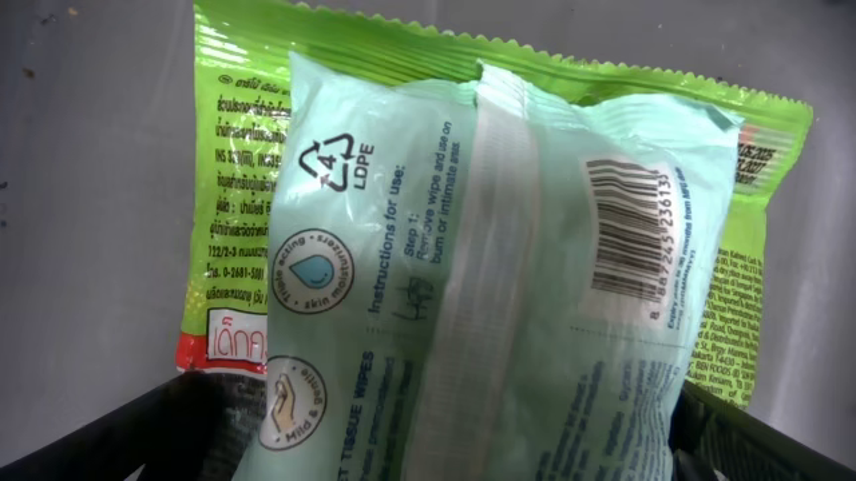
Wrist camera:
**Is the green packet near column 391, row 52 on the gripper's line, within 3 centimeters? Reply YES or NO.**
NO

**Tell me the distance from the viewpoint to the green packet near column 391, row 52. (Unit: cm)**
8.2

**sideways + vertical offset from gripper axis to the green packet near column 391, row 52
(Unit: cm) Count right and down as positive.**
-0.6, -6.8

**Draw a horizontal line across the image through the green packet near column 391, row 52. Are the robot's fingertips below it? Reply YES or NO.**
YES

